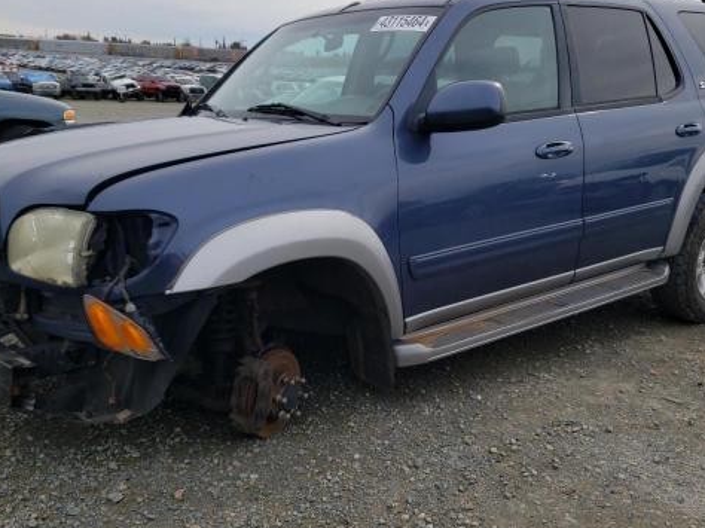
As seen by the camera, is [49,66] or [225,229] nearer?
[225,229]

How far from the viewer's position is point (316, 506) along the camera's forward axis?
2736 mm

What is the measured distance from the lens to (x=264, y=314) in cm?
312

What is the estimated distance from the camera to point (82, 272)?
8.46 feet

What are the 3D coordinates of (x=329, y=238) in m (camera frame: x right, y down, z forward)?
(-0.08, -0.09, 2.87)

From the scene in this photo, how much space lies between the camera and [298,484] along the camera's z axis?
2869mm

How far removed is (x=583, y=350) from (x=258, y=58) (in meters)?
2.38

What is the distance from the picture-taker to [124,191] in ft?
8.43

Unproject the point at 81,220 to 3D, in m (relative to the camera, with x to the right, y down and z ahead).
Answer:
(-0.88, -0.14, 2.56)

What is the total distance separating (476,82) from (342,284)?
969 millimetres

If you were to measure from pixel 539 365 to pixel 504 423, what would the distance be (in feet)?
2.47

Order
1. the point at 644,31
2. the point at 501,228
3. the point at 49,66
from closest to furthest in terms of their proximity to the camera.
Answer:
the point at 501,228 < the point at 644,31 < the point at 49,66

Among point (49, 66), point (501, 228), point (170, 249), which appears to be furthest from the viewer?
point (49, 66)

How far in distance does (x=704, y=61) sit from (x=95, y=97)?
3841 cm

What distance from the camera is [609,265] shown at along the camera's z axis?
4112mm

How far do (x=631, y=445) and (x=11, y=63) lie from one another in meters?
70.3

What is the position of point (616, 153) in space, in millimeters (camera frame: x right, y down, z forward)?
(1331, -555, 3903)

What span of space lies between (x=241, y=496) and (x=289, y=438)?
0.44 meters

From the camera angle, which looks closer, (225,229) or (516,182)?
(225,229)

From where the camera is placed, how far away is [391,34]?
11.5 ft

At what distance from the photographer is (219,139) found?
10.0ft

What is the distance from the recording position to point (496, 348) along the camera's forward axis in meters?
4.25

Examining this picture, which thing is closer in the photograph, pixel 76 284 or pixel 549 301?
pixel 76 284
